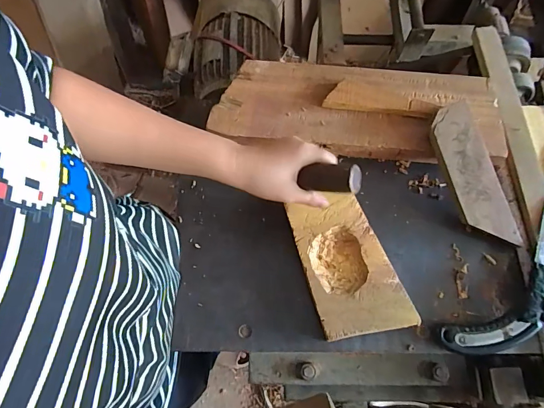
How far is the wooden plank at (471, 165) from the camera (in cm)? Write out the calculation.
Edges: (458, 101), (515, 245)
Actual size ≈ 22.1 cm
Size in pixels = sqrt((515 - 458)^2 + (245 - 101)^2) = 155 px
Focal length ≈ 360 px
Distance from the camera = focal length * actual size / size in pixels = 360 * 22.1 / 155 = 51.3 cm
